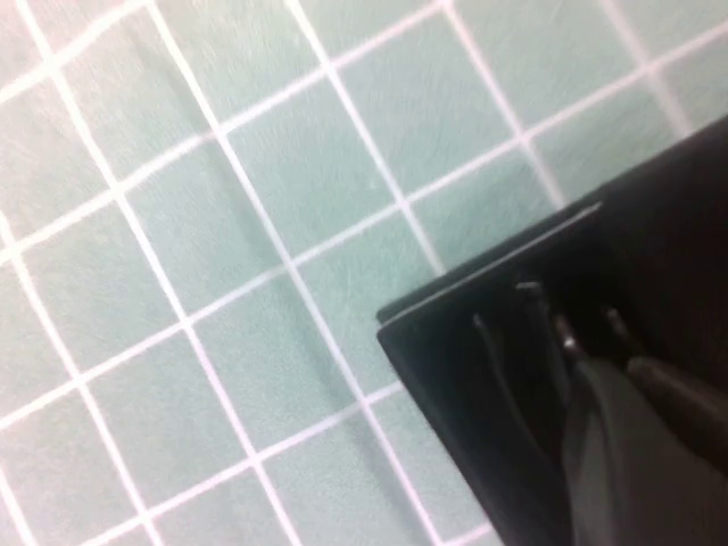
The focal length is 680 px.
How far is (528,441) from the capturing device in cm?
16.5

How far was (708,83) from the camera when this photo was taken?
19.6cm

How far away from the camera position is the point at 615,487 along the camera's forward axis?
77 millimetres

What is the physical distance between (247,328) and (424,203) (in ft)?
0.22

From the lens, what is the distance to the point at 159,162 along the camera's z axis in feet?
0.71

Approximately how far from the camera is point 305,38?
212 millimetres

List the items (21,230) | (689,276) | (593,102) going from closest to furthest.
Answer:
(689,276) → (593,102) → (21,230)

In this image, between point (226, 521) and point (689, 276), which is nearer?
point (689, 276)

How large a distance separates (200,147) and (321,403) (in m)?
0.09

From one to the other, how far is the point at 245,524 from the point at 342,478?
0.110ft

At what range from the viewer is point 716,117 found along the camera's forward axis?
19.5 cm

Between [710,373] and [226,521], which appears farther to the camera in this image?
[226,521]

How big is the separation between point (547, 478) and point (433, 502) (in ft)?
0.15

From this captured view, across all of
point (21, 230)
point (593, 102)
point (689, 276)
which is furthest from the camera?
point (21, 230)

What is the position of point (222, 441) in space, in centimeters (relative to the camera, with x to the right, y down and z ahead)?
(-4.0, 5.0, 21.1)

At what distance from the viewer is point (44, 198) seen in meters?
0.22

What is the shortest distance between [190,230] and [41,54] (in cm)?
7.7

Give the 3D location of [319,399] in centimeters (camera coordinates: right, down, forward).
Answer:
(-1.1, 3.6, 20.6)

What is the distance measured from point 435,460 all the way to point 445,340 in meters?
0.05

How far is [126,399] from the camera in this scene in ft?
0.71

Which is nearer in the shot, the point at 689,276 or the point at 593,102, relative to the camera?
the point at 689,276

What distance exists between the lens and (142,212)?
21.7 cm

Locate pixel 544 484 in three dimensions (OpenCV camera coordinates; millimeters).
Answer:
(46, 49, 165)
